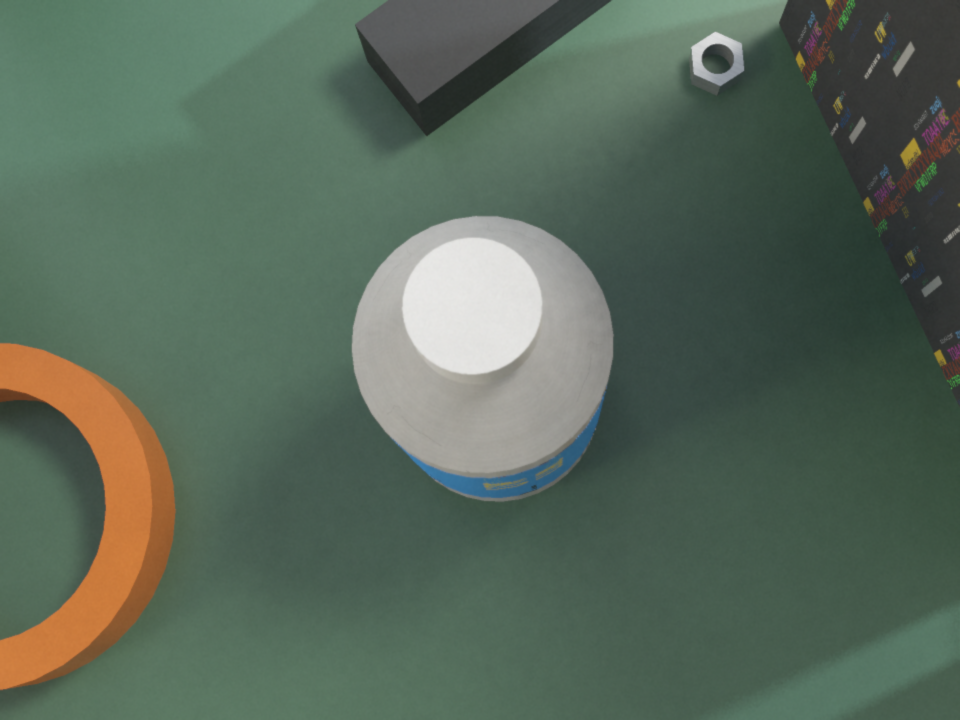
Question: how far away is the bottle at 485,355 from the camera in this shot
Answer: 27.6 cm

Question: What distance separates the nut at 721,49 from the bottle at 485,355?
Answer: 19.2 cm

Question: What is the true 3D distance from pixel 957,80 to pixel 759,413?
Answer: 12.5 cm

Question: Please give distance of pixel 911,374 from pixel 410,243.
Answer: 17.5 cm

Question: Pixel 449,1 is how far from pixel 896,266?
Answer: 16.2 cm

